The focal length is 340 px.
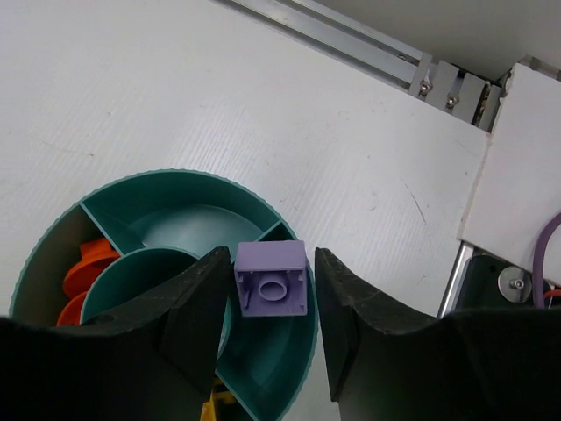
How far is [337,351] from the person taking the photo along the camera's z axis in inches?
3.72

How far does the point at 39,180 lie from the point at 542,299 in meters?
0.406

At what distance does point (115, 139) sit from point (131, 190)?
0.360 feet

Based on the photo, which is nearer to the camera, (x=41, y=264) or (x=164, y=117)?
(x=41, y=264)

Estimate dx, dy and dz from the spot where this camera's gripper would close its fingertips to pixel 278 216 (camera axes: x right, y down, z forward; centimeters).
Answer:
(0.3, -1.6, 4.0)

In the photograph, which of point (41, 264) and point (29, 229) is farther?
point (29, 229)

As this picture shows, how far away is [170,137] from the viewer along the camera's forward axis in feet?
0.926

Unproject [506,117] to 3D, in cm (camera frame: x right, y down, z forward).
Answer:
(20.9, -9.1, 31.8)

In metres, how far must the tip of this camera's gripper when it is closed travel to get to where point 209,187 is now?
0.075

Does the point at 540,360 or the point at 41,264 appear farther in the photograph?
the point at 41,264

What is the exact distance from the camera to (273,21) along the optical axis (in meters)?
0.333

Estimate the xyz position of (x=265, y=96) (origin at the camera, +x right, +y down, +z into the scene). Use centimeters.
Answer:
(-1.6, -10.3, 29.9)

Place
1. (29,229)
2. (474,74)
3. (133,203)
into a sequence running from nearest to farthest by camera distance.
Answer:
(133,203) → (29,229) → (474,74)

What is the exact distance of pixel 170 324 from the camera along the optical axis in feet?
0.261

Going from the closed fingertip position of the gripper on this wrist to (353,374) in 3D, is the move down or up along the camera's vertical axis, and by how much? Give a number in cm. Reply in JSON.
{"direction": "down", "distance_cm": 1.8}

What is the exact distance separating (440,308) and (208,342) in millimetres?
228

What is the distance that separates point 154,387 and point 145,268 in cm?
10.8

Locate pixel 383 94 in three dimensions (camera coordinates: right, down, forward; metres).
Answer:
(0.092, -0.111, 0.312)

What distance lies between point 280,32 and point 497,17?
19.4 cm

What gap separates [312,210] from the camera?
28.4cm

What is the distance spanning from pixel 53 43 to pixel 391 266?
33.9 centimetres

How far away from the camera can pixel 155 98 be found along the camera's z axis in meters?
0.287

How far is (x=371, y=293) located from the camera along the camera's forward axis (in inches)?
3.56

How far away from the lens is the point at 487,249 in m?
0.290

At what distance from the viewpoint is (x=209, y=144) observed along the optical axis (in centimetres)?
28.5

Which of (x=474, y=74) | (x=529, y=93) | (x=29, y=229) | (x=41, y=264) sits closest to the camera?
(x=41, y=264)

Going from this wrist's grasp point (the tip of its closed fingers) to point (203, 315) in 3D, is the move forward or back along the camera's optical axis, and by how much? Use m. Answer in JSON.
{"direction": "back", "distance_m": 0.039}
